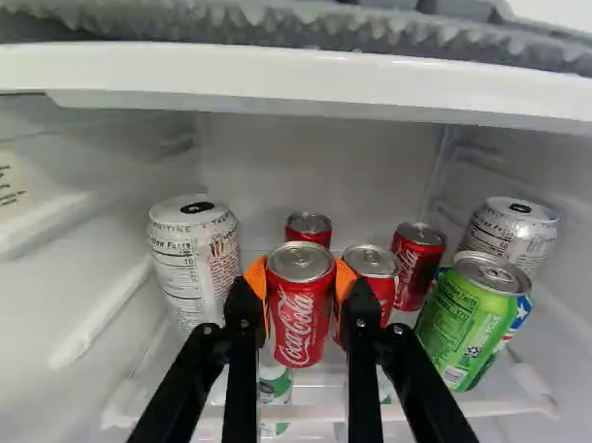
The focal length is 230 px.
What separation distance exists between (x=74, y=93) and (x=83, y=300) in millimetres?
143

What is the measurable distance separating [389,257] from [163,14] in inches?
8.72

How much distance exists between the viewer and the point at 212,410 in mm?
190

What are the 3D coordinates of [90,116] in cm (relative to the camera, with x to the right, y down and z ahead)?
(-14.4, -7.4, 16.7)

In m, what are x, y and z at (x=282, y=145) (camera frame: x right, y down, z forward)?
(-0.020, -0.117, 0.368)

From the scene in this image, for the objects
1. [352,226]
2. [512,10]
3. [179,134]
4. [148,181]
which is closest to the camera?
[512,10]

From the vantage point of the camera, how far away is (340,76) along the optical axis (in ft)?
0.29

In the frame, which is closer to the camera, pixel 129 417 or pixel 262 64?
pixel 262 64

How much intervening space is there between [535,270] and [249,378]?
254 mm

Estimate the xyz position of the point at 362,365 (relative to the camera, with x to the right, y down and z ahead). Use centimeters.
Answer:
(3.0, 6.6, 10.1)

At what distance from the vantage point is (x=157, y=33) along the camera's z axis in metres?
0.09

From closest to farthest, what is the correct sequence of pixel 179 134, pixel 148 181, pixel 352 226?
pixel 148 181 → pixel 179 134 → pixel 352 226

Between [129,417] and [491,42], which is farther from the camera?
[129,417]

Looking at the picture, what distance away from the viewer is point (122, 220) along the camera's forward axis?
20.2cm

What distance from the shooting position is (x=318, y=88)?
0.302 ft

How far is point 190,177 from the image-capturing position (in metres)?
0.33

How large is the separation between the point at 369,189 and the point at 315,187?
9.2 centimetres

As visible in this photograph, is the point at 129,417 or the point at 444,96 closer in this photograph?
the point at 444,96

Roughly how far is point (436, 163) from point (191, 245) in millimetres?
386

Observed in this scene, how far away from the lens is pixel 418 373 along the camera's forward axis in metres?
0.10

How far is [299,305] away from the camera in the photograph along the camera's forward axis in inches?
5.37

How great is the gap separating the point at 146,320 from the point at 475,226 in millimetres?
336

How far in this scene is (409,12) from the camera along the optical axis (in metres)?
0.08
